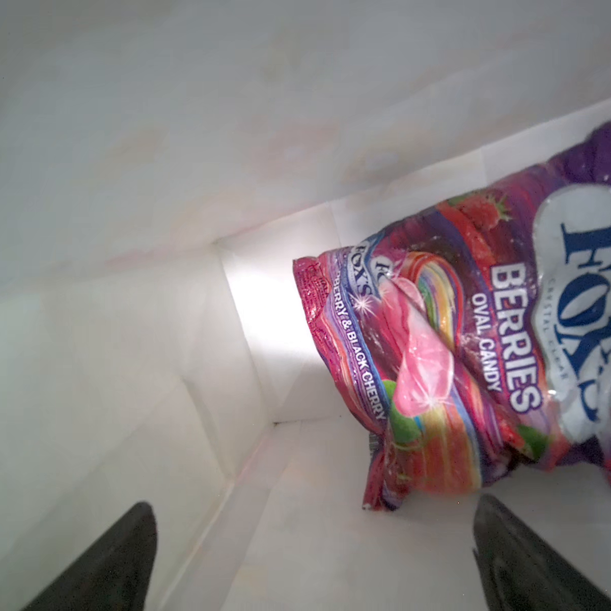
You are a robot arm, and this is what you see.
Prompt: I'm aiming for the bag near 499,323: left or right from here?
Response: right

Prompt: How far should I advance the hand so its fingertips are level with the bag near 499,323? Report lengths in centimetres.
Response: ~7.1 centimetres

